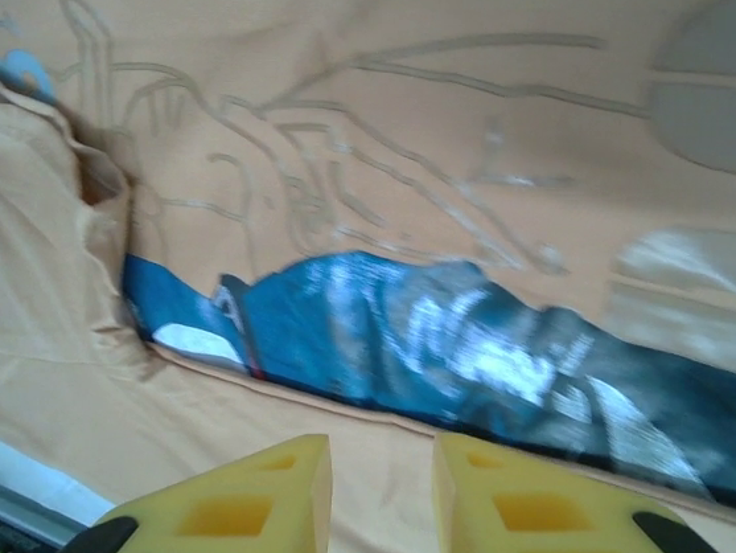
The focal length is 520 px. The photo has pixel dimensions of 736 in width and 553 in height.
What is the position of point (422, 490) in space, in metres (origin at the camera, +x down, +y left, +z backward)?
(0.080, -0.020, -0.196)

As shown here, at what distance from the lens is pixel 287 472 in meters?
0.076

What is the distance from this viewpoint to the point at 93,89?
0.188 meters

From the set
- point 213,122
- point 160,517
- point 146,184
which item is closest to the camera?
point 160,517

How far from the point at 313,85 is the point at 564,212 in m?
0.079

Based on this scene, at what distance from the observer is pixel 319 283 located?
179mm

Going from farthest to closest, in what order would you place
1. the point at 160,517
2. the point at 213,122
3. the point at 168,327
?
the point at 168,327
the point at 213,122
the point at 160,517

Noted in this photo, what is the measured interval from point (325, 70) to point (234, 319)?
103 mm

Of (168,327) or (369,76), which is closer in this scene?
(369,76)

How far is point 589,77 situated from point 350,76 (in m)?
0.063

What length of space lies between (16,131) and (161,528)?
0.710 ft

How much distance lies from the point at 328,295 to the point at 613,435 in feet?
0.324

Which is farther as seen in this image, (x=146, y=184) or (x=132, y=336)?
(x=132, y=336)

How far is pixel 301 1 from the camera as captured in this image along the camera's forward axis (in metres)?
0.141

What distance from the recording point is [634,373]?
0.143m

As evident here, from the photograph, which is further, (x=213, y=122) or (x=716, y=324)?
(x=213, y=122)

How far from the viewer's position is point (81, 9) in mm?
175

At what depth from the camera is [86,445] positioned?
30.0 cm

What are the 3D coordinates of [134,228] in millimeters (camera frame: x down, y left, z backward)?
(-20, 94, -208)

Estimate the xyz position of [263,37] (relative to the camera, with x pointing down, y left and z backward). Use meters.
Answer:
(-0.070, 0.031, -0.151)

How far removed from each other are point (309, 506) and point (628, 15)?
0.383 feet

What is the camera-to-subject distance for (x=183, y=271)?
20.6cm

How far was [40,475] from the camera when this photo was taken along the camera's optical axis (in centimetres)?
34.4
